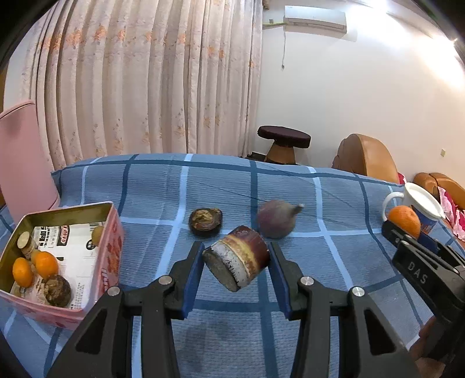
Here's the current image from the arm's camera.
Q1. Sorting items by how far they are from the camera, farthest first, does the dark stool located at column 283, row 142 come after the dark brown mangosteen located at column 205, row 222?
A1. No

Q2. In 'from the camera, the dark brown mangosteen located at column 205, row 222 is on the ___ of the dark stool located at column 283, row 142', which option is incorrect, right or left?
A2. Right

